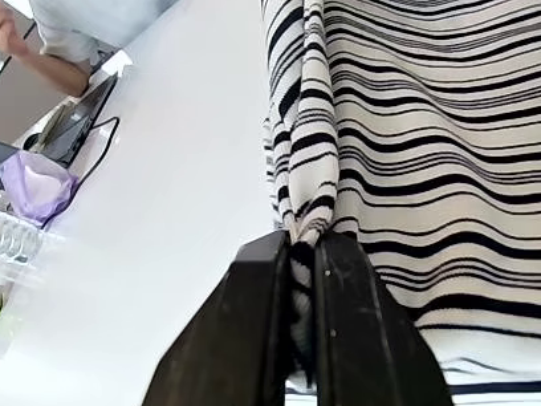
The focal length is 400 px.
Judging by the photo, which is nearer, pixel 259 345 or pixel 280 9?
pixel 259 345

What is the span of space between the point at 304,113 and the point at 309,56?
0.083ft

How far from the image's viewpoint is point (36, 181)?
658 mm

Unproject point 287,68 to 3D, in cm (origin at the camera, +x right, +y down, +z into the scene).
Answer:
(0.6, -4.3, 13.0)

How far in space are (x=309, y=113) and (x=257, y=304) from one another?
5.9 cm

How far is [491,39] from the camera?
0.190m

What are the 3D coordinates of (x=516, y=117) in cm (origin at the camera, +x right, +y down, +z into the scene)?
(10.3, -3.6, 16.0)

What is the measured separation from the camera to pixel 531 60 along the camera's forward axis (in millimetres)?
173

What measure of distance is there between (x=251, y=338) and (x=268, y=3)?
13.1cm

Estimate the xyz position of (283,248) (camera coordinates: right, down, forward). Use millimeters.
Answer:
(3, 9, 81)

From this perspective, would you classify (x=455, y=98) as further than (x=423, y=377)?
Yes

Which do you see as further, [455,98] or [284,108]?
[455,98]

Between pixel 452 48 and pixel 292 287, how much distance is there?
172 millimetres

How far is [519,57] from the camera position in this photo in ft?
0.581

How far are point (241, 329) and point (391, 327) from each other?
0.023 m

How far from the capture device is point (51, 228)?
0.700 m

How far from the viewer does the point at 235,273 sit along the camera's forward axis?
0.074 meters

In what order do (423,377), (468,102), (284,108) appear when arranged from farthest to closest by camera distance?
(468,102) > (284,108) > (423,377)

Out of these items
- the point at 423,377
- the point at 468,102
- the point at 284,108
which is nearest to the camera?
the point at 423,377

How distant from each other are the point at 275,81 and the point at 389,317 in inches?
3.67

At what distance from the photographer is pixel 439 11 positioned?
0.698 feet

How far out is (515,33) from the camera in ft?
0.608

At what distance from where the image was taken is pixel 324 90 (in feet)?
0.368
